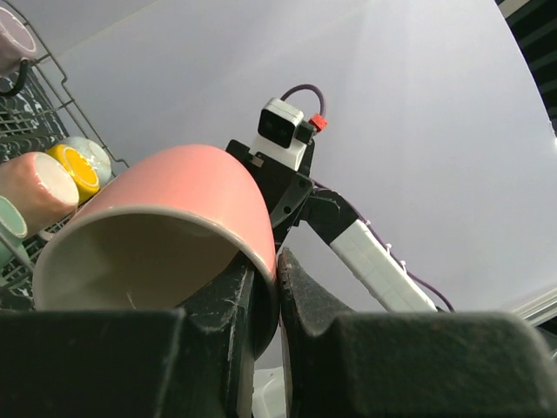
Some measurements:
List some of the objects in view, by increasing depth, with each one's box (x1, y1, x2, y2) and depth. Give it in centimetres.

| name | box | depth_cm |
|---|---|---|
| yellow mug | [46, 144, 100, 205] | 48.2 |
| white mug | [62, 136, 111, 188] | 56.4 |
| metal dish rack | [0, 0, 129, 309] | 62.5 |

